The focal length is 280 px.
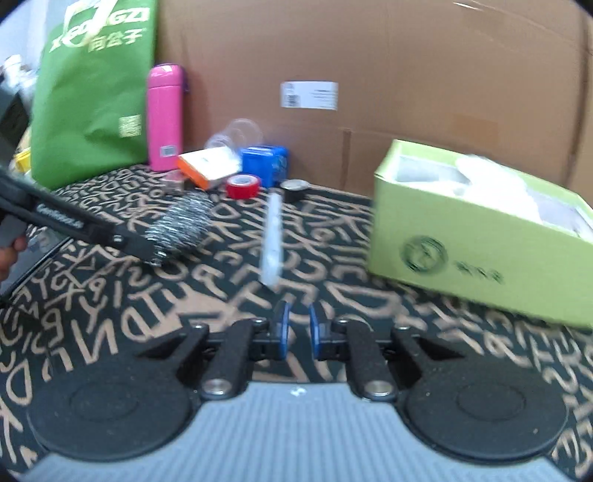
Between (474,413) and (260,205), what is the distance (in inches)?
12.98

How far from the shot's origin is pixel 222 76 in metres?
0.365

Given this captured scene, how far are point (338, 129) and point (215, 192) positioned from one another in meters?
0.193

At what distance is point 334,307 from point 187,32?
1.643 feet

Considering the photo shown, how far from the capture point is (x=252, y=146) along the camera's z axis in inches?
16.20

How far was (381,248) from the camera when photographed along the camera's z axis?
0.215m

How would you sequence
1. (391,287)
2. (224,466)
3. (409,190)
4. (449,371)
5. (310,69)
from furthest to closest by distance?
1. (310,69)
2. (391,287)
3. (409,190)
4. (449,371)
5. (224,466)

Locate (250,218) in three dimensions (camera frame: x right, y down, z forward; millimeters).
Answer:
(-58, -40, 319)

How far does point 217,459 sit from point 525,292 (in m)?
0.232

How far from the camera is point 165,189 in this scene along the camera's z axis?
37.6 cm

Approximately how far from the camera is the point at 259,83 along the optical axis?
13.84 inches

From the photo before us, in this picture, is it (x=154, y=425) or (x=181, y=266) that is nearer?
(x=154, y=425)

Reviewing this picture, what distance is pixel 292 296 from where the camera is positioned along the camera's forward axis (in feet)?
0.718

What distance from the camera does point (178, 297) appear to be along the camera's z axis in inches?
8.15

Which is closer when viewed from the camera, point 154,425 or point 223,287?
point 154,425

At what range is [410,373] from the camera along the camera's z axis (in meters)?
0.072

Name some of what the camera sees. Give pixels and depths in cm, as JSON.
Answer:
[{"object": "green bag", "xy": [94, 85], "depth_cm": 34.2}, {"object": "open green box", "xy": [477, 229], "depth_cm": 16.6}]

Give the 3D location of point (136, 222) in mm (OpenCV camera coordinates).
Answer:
(-209, -39, 309)
